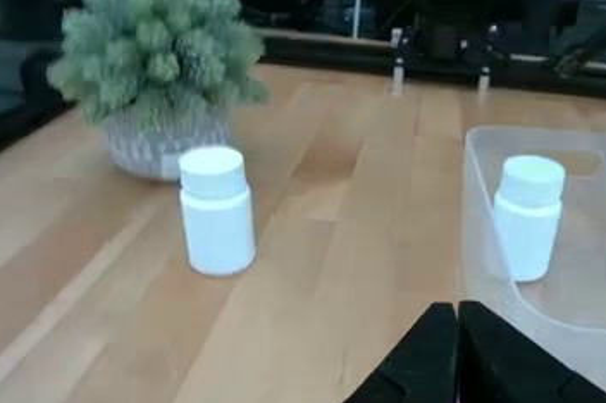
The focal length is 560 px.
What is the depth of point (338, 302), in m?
0.339
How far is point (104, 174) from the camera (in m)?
0.450
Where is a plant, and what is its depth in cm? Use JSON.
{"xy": [160, 43], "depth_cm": 37.7}
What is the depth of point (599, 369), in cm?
20.7
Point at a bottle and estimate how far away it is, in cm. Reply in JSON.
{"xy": [217, 214], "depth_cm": 32.9}
